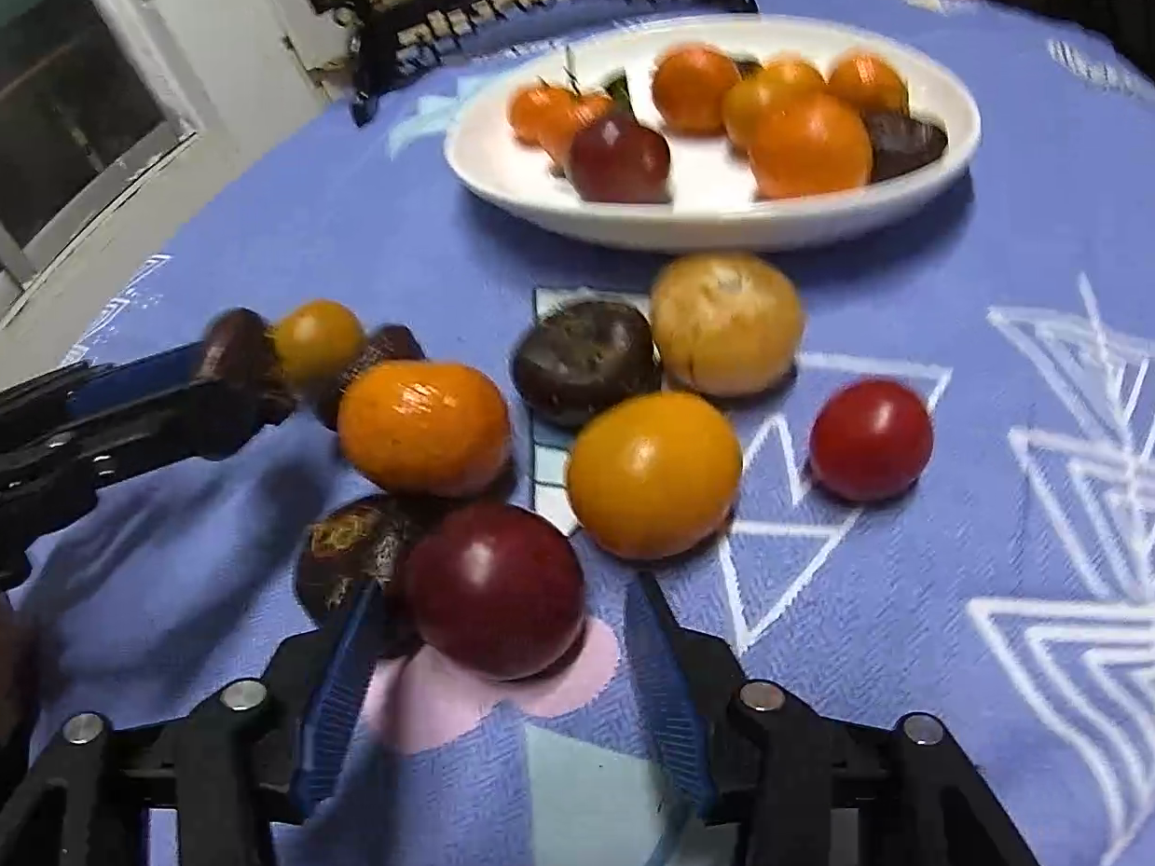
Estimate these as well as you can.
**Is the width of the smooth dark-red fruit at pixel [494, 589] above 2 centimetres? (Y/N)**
Y

